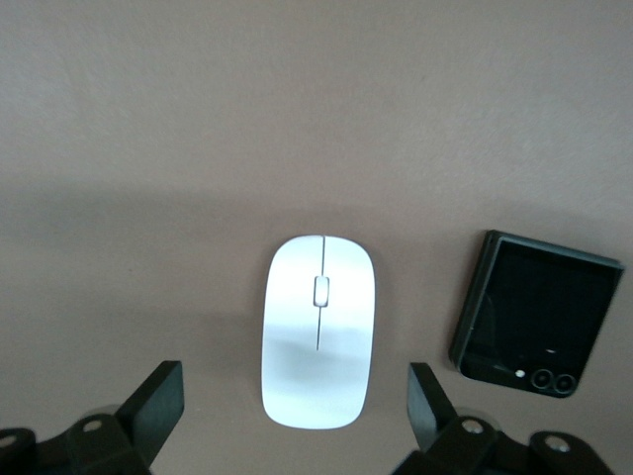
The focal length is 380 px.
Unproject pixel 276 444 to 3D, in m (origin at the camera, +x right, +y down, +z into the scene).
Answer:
(-0.026, 0.121, 0.228)

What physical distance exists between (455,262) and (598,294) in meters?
0.077

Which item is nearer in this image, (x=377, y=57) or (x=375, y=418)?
(x=377, y=57)

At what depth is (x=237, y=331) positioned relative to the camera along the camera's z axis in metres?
0.217

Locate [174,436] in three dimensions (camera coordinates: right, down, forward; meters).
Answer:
(-0.086, 0.116, 0.226)

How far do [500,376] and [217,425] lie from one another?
6.52 inches

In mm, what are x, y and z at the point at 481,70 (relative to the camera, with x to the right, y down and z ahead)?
(84, -89, 198)

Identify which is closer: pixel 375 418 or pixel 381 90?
pixel 381 90

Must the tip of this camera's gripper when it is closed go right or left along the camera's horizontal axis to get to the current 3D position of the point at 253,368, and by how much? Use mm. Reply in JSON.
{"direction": "left", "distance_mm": 28}

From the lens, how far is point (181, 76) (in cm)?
19.6

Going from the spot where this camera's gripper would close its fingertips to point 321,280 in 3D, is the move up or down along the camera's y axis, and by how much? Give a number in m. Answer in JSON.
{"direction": "up", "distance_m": 0.043}

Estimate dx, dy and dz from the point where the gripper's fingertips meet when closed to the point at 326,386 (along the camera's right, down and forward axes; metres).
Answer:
(0.014, 0.013, 0.035)

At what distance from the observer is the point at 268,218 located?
20.8 centimetres

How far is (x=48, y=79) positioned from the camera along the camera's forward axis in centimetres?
19.5

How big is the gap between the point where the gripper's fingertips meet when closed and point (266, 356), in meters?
0.036

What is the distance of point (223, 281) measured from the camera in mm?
212

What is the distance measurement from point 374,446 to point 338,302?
0.335 feet

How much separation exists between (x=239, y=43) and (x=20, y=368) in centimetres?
21.9

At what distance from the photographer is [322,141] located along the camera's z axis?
20.2 centimetres

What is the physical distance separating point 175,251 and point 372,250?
108mm

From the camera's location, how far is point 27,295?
21.2 centimetres

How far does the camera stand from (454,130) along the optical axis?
0.663ft

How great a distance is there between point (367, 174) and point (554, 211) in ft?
0.347

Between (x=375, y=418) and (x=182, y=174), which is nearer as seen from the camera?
(x=182, y=174)

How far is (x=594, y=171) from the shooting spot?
0.679ft
